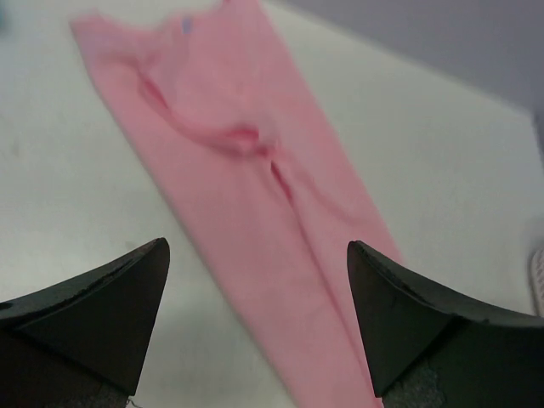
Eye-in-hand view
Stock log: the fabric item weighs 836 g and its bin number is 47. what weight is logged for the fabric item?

The logged weight is 836 g.

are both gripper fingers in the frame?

Yes, both are visible

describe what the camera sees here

A blurry view of a piece of pink fabric, with some folds and a small bluish spot near the top, lying flat below two dark gripper fingers.

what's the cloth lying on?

It's on a plain whitish, table-like surface.

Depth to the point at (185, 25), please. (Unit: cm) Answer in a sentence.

The depth of the point at (185, 25) is 34.0 centimetres.

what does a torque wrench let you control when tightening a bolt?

How much torque is applied

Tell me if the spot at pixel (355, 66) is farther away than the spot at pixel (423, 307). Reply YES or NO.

YES

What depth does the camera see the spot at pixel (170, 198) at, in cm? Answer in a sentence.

From the lens, the spot at pixel (170, 198) is about 29.6 centimetres away.

